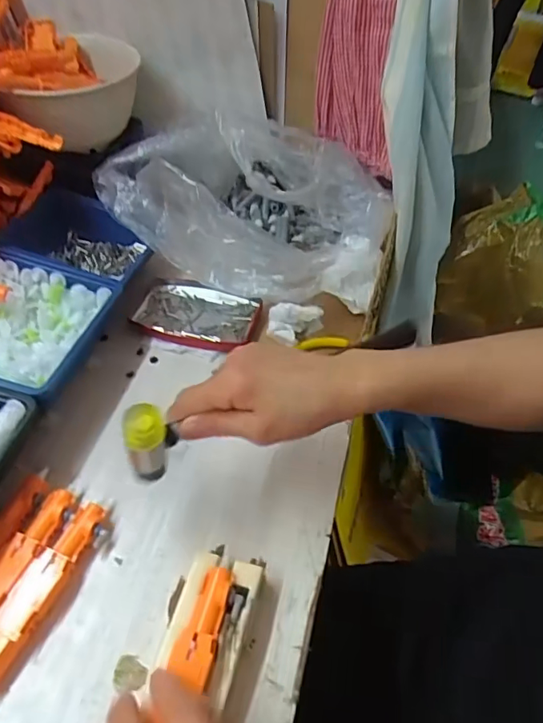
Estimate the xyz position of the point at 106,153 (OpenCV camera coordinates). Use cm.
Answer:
(-18.6, -23.4, 58.6)

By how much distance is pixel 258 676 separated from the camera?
0.314m

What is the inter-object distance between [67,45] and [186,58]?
0.463ft

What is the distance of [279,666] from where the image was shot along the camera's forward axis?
31.9cm

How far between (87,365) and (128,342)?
43mm

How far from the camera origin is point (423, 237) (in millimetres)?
512

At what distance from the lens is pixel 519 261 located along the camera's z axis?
2.811 ft

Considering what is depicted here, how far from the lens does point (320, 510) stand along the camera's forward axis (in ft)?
1.269

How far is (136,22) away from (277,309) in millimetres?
366

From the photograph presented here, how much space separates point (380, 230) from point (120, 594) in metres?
0.393

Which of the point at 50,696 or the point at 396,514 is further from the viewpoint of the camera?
the point at 396,514

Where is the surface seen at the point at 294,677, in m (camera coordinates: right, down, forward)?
(0.014, 0.191, 0.315)

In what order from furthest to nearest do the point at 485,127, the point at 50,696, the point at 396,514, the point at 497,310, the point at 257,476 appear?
1. the point at 396,514
2. the point at 497,310
3. the point at 485,127
4. the point at 257,476
5. the point at 50,696

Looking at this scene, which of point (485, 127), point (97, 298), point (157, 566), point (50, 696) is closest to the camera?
point (50, 696)

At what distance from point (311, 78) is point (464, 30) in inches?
10.37

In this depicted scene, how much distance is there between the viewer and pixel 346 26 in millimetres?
567

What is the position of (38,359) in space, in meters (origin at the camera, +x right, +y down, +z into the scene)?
(-0.191, -0.002, 0.427)

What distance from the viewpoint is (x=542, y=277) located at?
0.840m

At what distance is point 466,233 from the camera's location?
1.069m

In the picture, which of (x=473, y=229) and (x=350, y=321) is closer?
(x=350, y=321)

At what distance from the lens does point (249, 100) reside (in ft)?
2.078

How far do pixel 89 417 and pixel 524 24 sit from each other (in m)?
2.755
